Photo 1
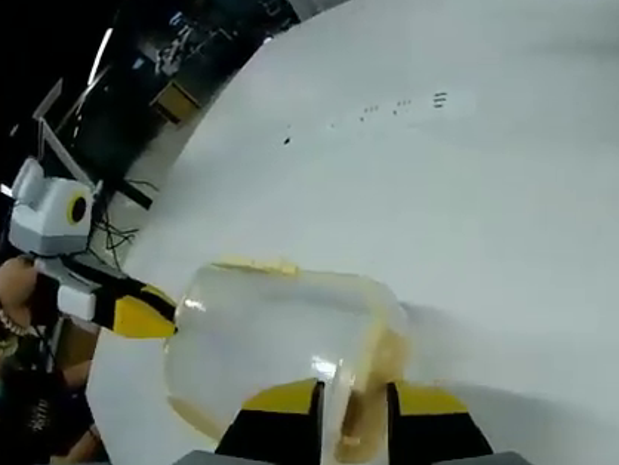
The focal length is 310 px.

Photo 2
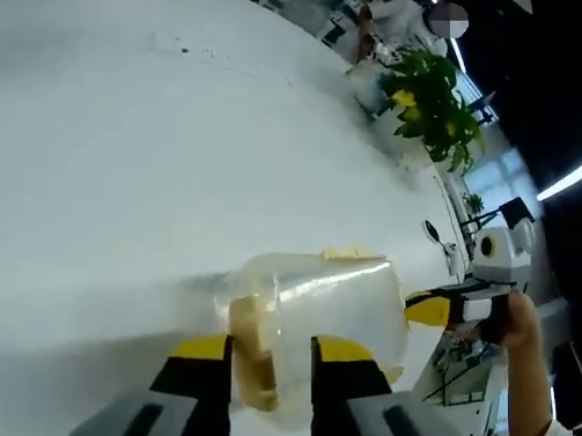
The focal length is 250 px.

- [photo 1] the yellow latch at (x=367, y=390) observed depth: 0.115 m.
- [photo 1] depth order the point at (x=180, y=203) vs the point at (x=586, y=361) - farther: The point at (x=180, y=203).
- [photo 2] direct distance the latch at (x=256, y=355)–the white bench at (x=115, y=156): 0.179 m.
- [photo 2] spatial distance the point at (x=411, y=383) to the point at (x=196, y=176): 0.454 m.
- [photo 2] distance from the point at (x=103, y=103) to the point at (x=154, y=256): 0.156 m.
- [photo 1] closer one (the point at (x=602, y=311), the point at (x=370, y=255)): The point at (x=602, y=311).
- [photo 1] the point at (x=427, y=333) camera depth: 0.179 m.
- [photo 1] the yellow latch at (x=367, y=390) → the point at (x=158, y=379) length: 0.350 m.
